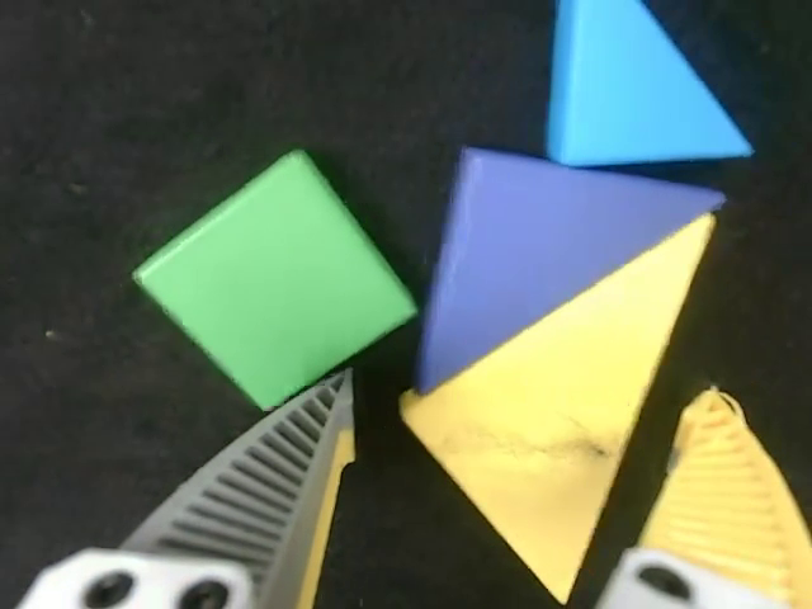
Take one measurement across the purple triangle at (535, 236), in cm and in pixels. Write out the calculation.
Physical span ≈ 3.3 cm
Edge pixels: (479, 148), (573, 296)
Apparent span = √((573 - 479)² + (296 - 148)²) = 175 px
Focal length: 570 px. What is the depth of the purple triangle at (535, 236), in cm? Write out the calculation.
Depth = focal length × physical span / apparent span = 570 × 3.3 / 175 = 10.7 cm
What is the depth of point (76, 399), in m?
0.116
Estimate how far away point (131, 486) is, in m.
0.124
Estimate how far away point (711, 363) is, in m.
0.123
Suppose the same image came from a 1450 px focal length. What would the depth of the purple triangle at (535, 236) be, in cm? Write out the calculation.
Depth = focal length × physical span / apparent span = 1450 × 3.3 / 175 = 27.3 cm
